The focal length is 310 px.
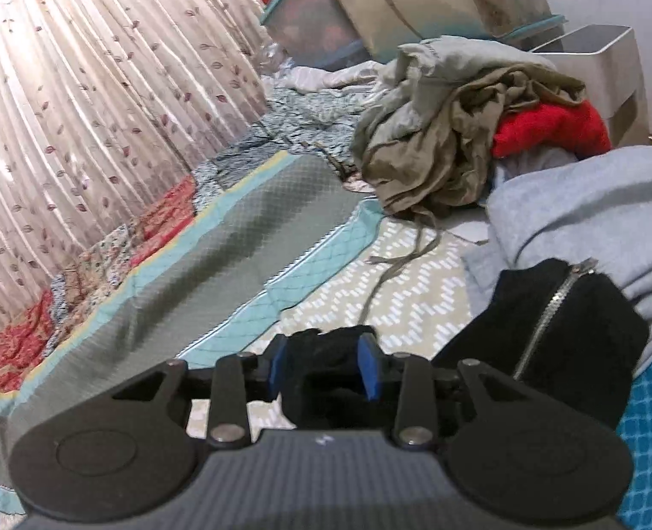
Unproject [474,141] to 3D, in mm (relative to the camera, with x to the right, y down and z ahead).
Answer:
(142, -118, 268)

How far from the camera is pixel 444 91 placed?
0.255 metres

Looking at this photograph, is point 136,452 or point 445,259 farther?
point 445,259

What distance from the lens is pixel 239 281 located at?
1.732 ft

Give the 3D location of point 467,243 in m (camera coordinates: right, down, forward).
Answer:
(0.143, -0.022, 0.304)

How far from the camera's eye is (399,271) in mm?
337

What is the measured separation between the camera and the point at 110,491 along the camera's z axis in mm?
34

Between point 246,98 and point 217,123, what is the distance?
157mm

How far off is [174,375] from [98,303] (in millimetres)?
804

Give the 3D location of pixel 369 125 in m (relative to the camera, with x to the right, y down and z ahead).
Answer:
(0.058, -0.184, 0.393)

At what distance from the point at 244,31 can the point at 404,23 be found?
2.863 ft

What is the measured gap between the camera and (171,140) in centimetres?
107.9

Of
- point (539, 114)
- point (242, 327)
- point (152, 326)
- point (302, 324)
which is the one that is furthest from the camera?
point (152, 326)

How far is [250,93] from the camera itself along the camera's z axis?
114.1 centimetres

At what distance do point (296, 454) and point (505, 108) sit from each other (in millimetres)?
320

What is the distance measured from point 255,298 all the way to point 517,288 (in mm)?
365

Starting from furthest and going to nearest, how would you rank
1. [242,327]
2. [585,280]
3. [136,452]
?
[242,327]
[585,280]
[136,452]

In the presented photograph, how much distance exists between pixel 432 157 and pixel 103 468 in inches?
13.14

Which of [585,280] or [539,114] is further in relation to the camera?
[539,114]

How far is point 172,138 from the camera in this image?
1076 mm

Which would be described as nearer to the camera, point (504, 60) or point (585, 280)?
point (585, 280)

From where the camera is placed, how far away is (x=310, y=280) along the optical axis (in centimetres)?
42.1

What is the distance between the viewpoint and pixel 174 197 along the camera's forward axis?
960 millimetres
